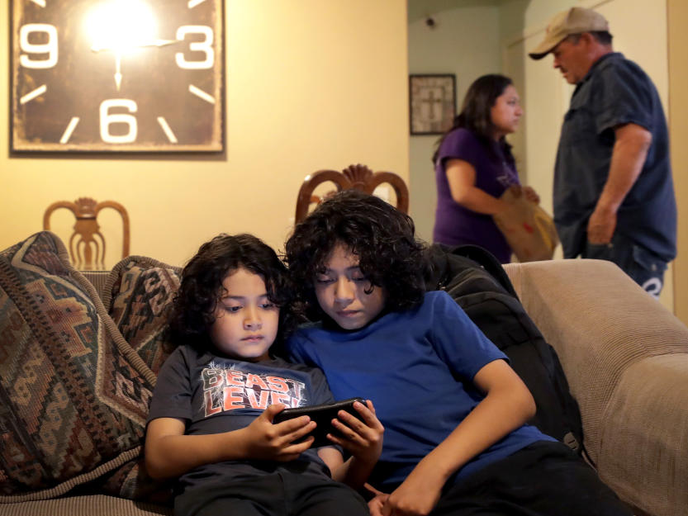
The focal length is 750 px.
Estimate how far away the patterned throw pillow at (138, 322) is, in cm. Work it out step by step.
Edge pixels: (171, 265), (153, 374)
Actual size ~ 22.9 cm
Size in pixels = sqrt((171 - 153)**2 + (374 - 265)**2) = 110 px
Depth = focal length * actual size / size in pixels = 750 * 22.9 / 110 = 156.1 cm
